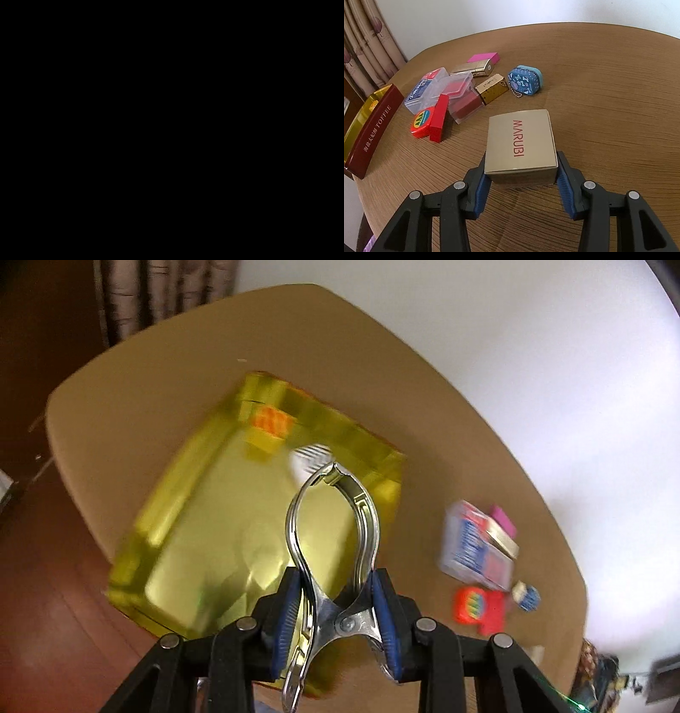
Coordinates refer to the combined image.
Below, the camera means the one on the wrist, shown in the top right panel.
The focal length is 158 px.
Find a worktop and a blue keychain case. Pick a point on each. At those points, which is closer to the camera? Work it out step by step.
Worktop: pixel (626, 95), depth ≈ 16.3 cm
Blue keychain case: pixel (525, 80), depth ≈ 18.4 cm
Depths: 16.3 < 18.4
Closer to the camera: worktop
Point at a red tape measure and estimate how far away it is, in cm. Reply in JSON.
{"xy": [423, 121], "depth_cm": 18.9}
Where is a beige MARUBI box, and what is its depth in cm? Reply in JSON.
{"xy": [521, 143], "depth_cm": 9.9}
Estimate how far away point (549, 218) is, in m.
0.102
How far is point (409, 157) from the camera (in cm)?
18.0
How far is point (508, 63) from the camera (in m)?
0.275
